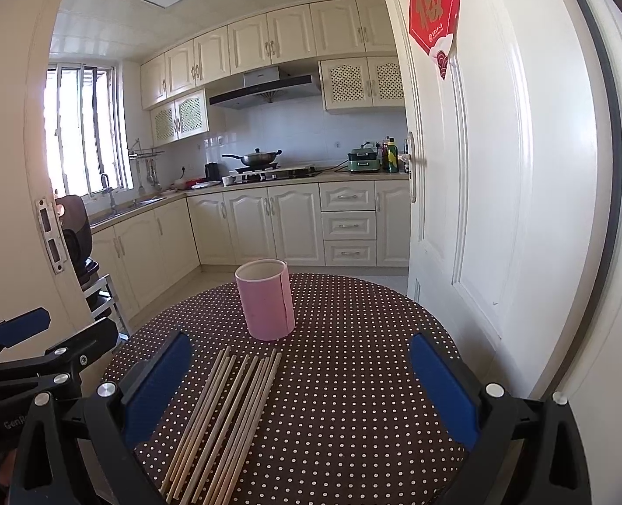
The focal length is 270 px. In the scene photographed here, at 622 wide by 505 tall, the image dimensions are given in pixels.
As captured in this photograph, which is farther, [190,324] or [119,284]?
[119,284]

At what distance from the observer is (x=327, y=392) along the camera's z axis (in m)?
0.29

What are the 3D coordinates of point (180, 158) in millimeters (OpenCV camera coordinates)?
(-1338, -978, 2441)

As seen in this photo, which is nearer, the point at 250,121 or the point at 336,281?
the point at 336,281

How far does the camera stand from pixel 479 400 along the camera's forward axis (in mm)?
63

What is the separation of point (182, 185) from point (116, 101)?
112.6cm

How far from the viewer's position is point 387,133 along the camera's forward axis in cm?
197.5

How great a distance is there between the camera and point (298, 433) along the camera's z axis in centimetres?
23.9

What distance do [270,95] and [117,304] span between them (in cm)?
181.1

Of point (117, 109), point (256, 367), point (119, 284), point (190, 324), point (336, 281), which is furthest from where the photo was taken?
point (117, 109)

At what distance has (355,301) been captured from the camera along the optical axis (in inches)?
18.75

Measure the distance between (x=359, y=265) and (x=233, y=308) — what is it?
5.153ft

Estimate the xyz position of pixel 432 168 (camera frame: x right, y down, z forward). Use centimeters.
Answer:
(33.5, -23.1, 66.3)

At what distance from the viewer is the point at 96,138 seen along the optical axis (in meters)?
1.58

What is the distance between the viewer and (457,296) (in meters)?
0.54

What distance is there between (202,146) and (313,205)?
1.37m

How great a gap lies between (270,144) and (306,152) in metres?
0.34

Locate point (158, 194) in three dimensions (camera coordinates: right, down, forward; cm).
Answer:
(-142.4, -55.4, 221.7)

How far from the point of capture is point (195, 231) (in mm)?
2175

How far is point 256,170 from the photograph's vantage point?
6.726ft

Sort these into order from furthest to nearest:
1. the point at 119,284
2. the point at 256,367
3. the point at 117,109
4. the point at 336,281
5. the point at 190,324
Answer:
the point at 117,109 > the point at 119,284 > the point at 336,281 > the point at 190,324 > the point at 256,367

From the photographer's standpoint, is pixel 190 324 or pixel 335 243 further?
pixel 335 243

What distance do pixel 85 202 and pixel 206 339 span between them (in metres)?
2.01
